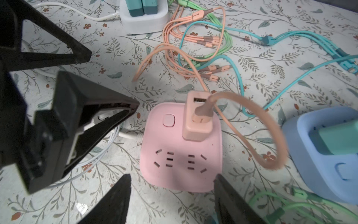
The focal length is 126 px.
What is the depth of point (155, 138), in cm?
15.7
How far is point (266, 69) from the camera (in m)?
0.23
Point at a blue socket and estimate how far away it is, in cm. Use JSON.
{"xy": [314, 174], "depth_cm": 14.7}
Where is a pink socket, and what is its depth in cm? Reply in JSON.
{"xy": [174, 180], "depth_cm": 13.9}
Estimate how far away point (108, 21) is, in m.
0.28
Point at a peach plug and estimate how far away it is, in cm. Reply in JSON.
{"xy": [196, 124], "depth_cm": 11.4}
